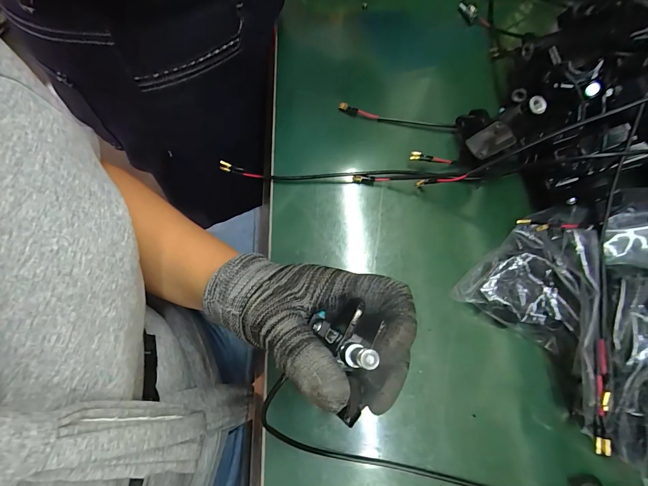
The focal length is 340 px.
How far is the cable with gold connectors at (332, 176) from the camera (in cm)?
33.4
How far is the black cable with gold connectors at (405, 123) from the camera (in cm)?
37.1
